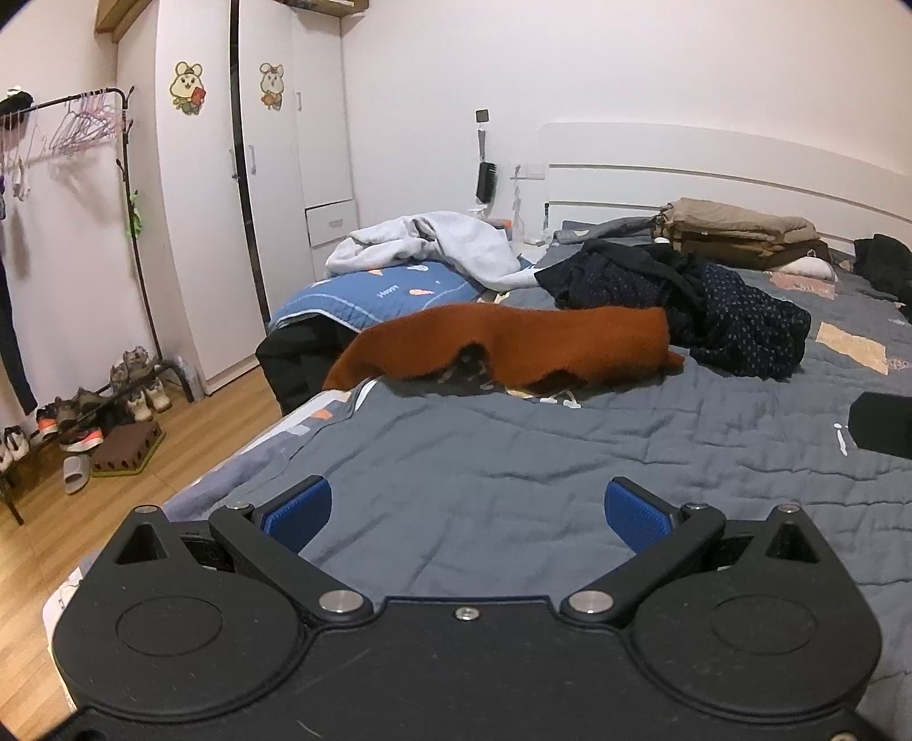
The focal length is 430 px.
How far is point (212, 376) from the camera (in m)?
1.57
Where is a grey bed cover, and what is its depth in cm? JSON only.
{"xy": [467, 489], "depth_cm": 40.1}
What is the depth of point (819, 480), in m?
0.34
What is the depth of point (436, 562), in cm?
32.2
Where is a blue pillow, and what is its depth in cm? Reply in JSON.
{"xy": [365, 299], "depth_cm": 85.2}
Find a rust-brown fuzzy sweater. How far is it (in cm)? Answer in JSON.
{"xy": [613, 343], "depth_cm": 53.7}
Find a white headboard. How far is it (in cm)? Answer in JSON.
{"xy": [606, 171], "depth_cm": 152.7}
